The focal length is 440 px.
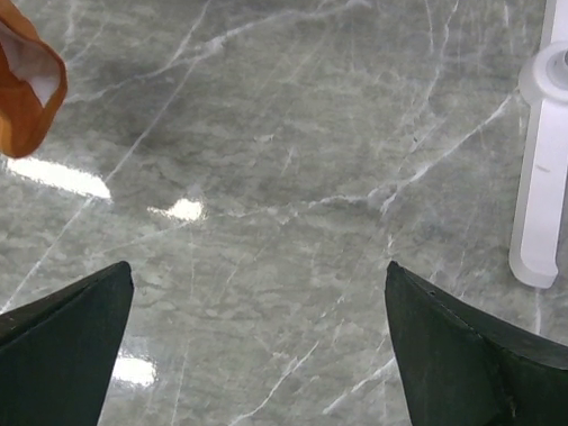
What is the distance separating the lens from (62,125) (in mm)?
401

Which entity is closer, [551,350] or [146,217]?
[551,350]

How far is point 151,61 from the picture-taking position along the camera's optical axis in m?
0.412

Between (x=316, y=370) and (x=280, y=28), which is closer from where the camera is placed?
(x=316, y=370)

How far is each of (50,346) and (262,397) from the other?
30.0 centimetres

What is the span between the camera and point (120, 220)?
1.271ft

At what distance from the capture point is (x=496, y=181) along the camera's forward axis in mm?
396

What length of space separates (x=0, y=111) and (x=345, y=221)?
10.52 inches

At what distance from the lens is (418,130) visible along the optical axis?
403mm

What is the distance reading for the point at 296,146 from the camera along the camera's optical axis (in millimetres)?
400

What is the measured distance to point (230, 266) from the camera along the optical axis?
382mm

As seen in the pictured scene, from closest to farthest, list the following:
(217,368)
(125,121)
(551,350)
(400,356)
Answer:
(551,350), (400,356), (217,368), (125,121)

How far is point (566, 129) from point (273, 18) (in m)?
0.279

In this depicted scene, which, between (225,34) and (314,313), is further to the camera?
(225,34)

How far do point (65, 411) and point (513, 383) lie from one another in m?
0.095

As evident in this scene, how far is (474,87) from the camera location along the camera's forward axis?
0.410m

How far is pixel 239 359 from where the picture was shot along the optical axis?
1.213 ft

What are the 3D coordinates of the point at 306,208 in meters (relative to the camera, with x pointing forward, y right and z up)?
(0.391, 0.019, 0.004)

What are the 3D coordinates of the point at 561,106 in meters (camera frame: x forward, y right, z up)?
(0.389, 0.241, 0.093)

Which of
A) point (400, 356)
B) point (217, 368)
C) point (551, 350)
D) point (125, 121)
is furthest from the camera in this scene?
point (125, 121)

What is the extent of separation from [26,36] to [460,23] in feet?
1.203

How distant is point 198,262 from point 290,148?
0.426 feet

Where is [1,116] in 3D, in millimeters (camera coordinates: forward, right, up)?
(251, -164, 56)
